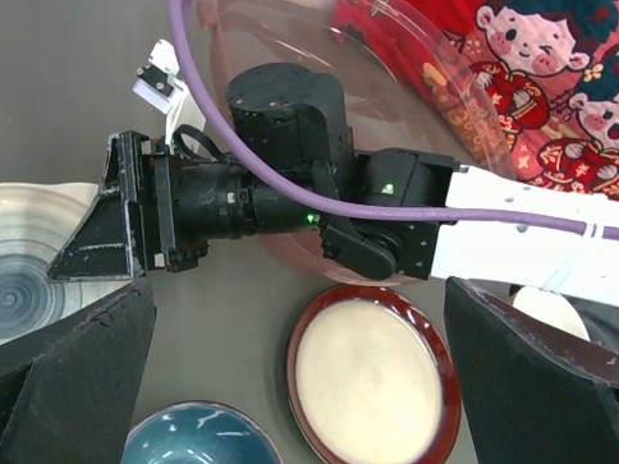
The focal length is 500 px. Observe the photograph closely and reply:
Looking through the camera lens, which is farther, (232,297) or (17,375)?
(232,297)

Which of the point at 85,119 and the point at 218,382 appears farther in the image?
the point at 85,119

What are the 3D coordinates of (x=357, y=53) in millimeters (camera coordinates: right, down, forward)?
(70, -264, 736)

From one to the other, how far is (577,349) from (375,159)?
26.8 centimetres

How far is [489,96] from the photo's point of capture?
2.431ft

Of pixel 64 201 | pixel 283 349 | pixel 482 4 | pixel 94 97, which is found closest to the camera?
pixel 64 201

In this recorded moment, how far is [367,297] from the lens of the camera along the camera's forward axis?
0.546 meters

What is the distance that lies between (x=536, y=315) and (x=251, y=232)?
0.391 m

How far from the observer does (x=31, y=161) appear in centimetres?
46.3

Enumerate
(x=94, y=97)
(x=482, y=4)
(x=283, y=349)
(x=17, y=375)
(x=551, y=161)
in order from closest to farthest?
(x=17, y=375) < (x=283, y=349) < (x=94, y=97) < (x=482, y=4) < (x=551, y=161)

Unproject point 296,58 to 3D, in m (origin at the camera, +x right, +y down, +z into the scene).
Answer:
(-0.019, -0.241, 0.688)

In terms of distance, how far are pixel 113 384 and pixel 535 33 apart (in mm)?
707

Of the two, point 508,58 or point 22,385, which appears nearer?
point 22,385

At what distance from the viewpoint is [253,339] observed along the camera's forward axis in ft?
1.580

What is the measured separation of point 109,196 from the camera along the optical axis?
1.135 feet

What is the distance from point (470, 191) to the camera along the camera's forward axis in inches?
12.69

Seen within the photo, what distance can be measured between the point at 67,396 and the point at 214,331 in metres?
0.380

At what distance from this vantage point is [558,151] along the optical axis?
0.734 metres

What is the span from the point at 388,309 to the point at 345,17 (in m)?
0.423

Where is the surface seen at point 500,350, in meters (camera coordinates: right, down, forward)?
(0.041, 0.025, 0.107)

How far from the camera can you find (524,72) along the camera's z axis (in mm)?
689

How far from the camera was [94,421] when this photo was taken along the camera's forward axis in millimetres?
106

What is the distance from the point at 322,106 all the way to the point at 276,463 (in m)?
0.262
